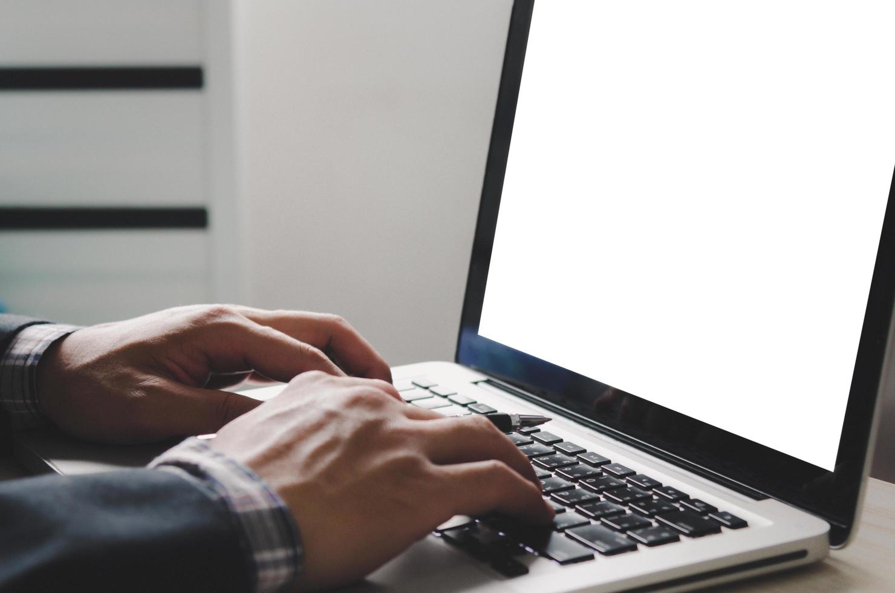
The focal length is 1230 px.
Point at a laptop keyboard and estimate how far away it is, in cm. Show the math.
Location: (576, 501)
Edges: (401, 396), (747, 525)
Apparent size = √((747 - 401)² + (525 - 396)²) = 369 px
Actual size ≈ 16.7 cm
Depth = focal length · actual size / apparent size = 1230 · 16.7 / 369 = 55.7 cm
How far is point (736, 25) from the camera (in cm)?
60.8
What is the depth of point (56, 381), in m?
0.654
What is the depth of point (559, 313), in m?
0.709
